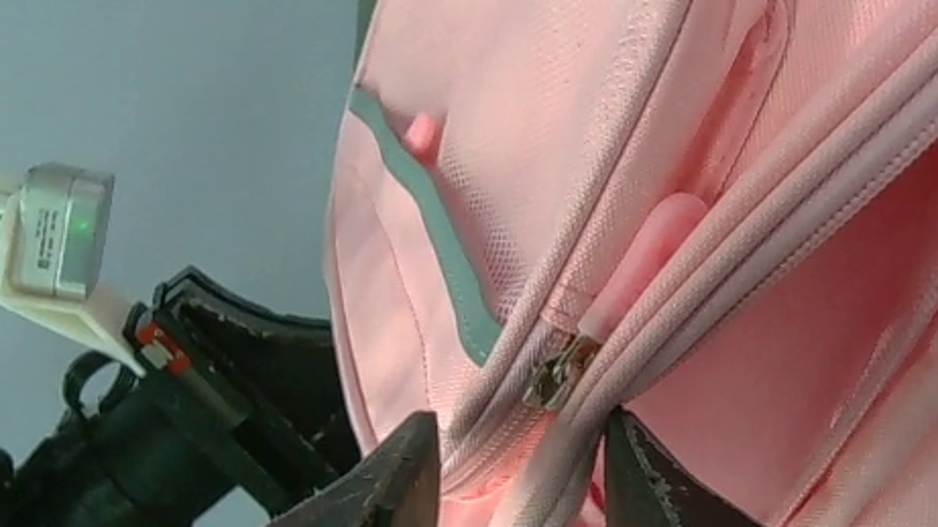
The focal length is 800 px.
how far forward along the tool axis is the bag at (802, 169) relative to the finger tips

Approximately 1.5 cm.

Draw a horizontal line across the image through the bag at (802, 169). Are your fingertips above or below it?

Below.

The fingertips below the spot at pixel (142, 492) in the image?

No.

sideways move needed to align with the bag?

4.3 cm to the right.

